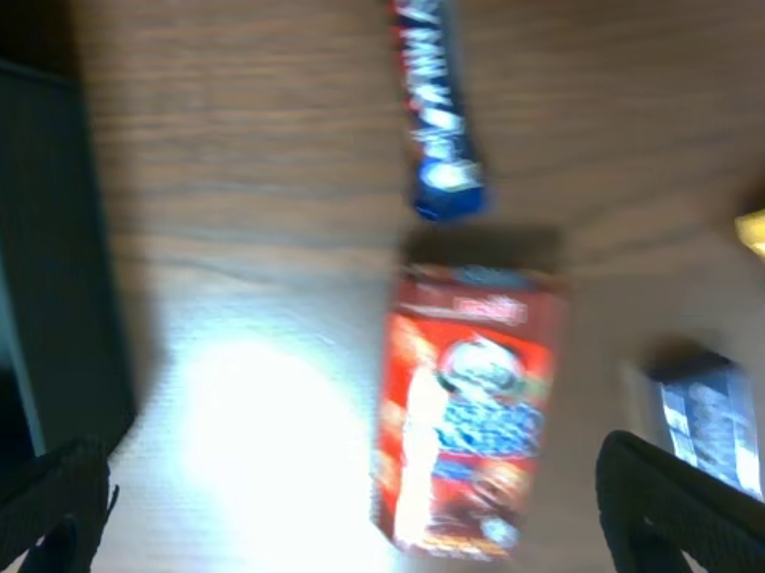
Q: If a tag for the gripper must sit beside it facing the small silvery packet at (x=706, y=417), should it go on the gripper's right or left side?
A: right
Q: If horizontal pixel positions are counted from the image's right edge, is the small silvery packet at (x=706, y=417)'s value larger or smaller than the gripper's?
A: smaller
